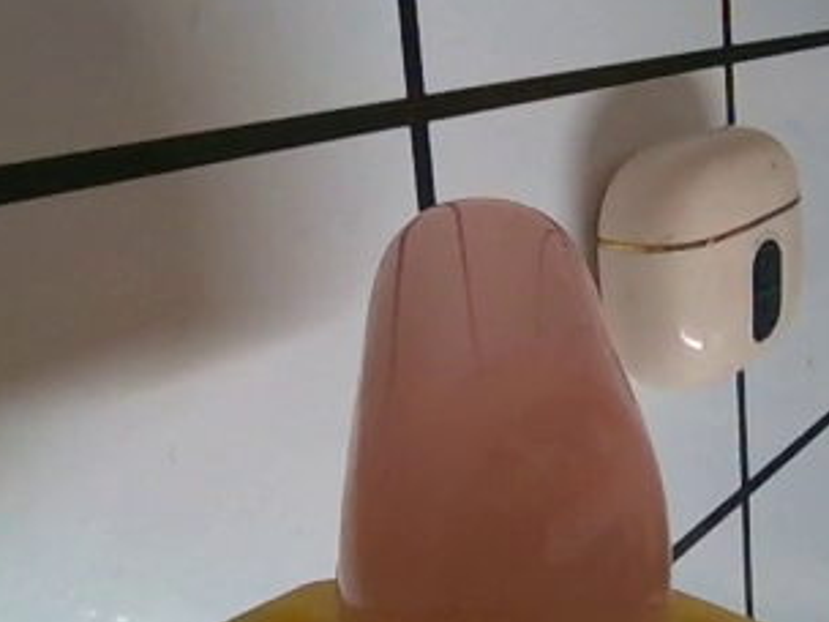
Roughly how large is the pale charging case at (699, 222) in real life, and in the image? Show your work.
Physical size ≈ 4.4 cm
Edge pixels: (699, 135), (699, 383)
Apparent size = 383 - 135 = 248 px
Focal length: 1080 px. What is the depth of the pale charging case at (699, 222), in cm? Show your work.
Distance from the camera = focal length * physical size / apparent size = 1080 * 4.4 / 248 = 19.2 cm
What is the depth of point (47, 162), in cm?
11.2
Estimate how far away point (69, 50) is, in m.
0.113
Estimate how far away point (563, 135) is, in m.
0.184
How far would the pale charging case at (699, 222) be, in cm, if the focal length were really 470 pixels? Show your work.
Distance from the camera = focal length * physical size / apparent size = 470 * 4.4 / 248 = 8.3 cm
